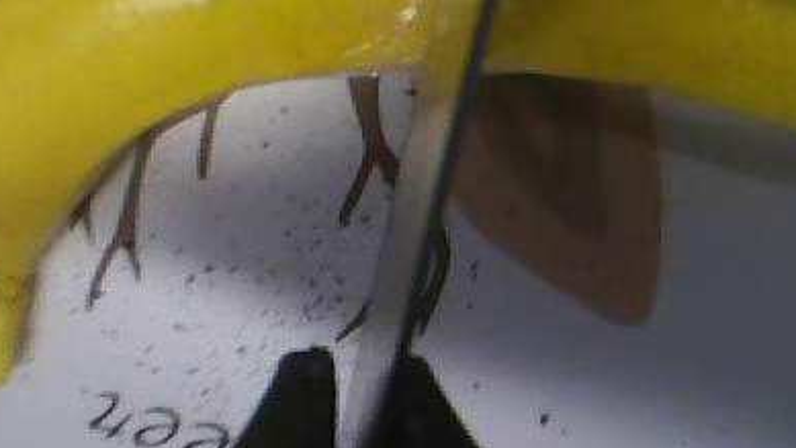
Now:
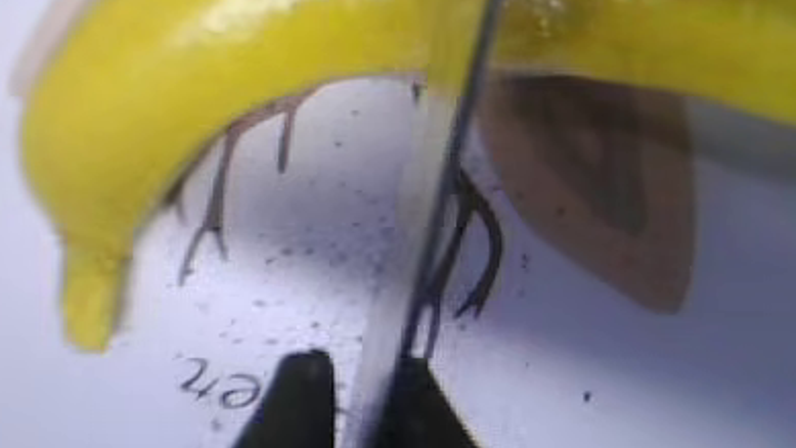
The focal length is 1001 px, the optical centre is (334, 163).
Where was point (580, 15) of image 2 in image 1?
[539, 4]
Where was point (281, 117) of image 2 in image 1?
[201, 116]
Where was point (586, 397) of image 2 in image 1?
[543, 421]
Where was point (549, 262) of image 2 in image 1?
[503, 273]
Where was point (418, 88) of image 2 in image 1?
[356, 83]
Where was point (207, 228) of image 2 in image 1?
[119, 244]
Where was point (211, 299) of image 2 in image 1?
[123, 325]
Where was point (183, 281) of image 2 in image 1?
[91, 305]
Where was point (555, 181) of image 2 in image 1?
[509, 184]
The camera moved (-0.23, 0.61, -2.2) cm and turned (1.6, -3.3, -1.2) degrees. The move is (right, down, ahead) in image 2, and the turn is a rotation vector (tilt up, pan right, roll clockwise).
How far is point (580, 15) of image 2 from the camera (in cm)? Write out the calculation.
Same point in image 1: (539, 4)
Lens distortion: small
With the camera's turn undone = (539, 4) rotated by (-1.6, 3.3, 1.2) degrees = (602, 36)
Parallax in x = 602 - 580 = 22 px
Pixels from centre = 602 - 334 = 268 px
Depth = (focal length * move right - pixels from centre * move ahead) / parallax = (1001 * (-0.23) - 268 * (-2.2)) / 22 = (-230.23 - (-589.6)) / 22 = 359.37 / 22 = 16.3 cm
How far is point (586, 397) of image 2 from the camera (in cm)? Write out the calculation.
Same point in image 1: (543, 421)
Lens distortion: small
With the camera's turn undone = (543, 421) rotated by (-1.6, 3.3, 1.2) degrees = (600, 460)
Parallax in y = 460 - 397 = 63 px
Pixels from centre = 460 - 163 = 297 px
Depth = (focal length * move down - pixels from centre * move ahead) / parallax = (1001 * 0.61 - 297 * (-2.2)) / 63 = (610.61 - (-653.4)) / 63 = 1264.01 / 63 = 20.1 cm
